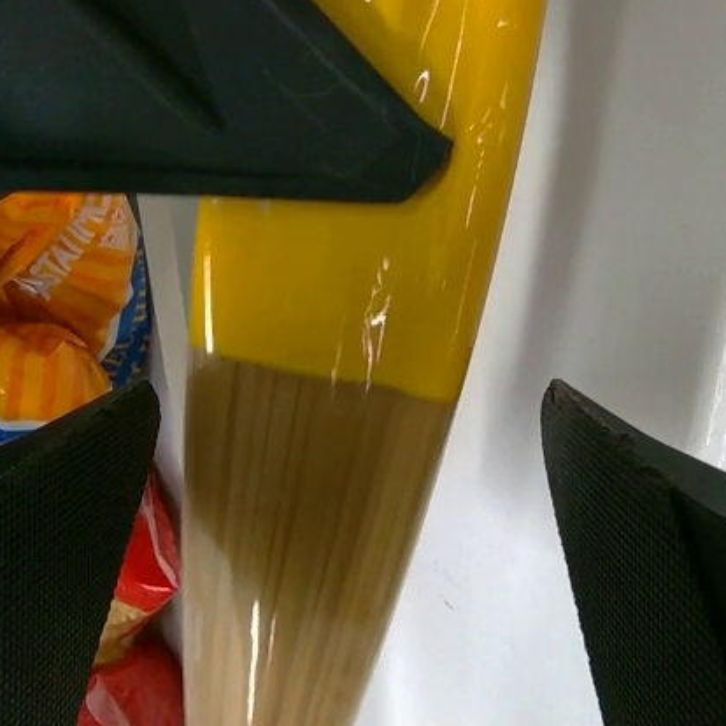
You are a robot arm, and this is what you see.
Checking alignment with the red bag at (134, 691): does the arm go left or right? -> left
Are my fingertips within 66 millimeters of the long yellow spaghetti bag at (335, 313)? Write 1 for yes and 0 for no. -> 1
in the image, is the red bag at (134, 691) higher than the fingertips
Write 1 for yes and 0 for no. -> 0
